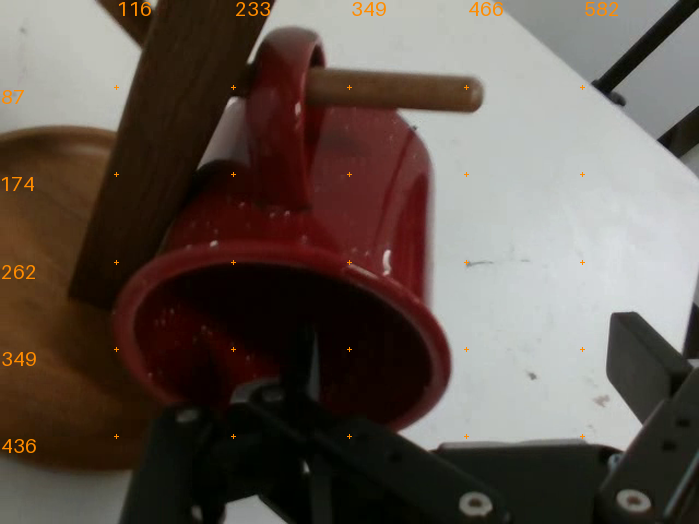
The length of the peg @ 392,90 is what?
about 4.4 cm

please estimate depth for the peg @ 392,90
about 16.4 cm

